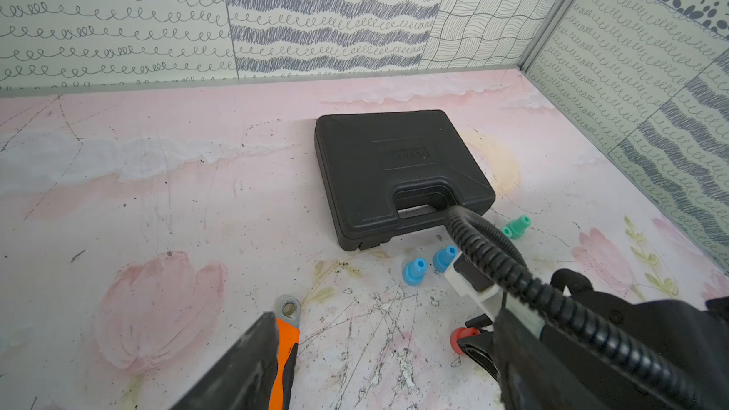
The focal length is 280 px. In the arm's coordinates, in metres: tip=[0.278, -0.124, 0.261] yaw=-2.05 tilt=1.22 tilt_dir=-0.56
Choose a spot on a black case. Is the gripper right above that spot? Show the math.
Black case: pixel (396, 160)
Where the gripper would land: (329, 403)
Offset right in the picture ≈ 0.053 m
Offset up in the picture ≈ 0.250 m
Picture right, in the arm's axes = (cos(yaw), sin(yaw)) = (cos(-2.05), sin(-2.05)) = (-0.461, -0.887)
Picture up, in the arm's axes = (-sin(yaw), cos(yaw)) = (0.887, -0.461)
Move = offset right × picture right + offset up × picture up = 0.053 × (-0.461, -0.887) + 0.250 × (0.887, -0.461) = (0.197, -0.162) m
Goal = tip + move = (0.278, -0.124) + (0.197, -0.162) = (0.475, -0.286) m
Length of the move = √(0.197² + (-0.162)²) = 0.255 m
Lined up (within 0.02 m)? 0.255 ≥ 0.02, so no
